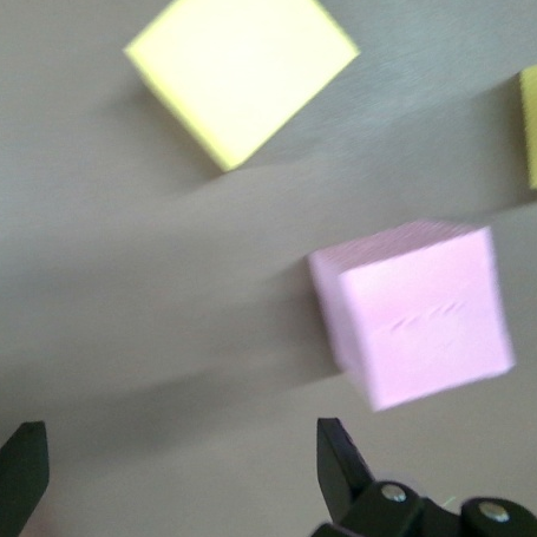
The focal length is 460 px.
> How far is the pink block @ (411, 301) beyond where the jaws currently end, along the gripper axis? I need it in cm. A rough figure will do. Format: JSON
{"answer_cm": 3}
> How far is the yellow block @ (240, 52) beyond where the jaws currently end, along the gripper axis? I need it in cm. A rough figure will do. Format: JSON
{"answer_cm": 2}
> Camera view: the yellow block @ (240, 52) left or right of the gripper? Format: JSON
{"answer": "right"}
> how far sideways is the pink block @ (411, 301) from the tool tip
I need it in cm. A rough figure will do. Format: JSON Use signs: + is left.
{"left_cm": -9}
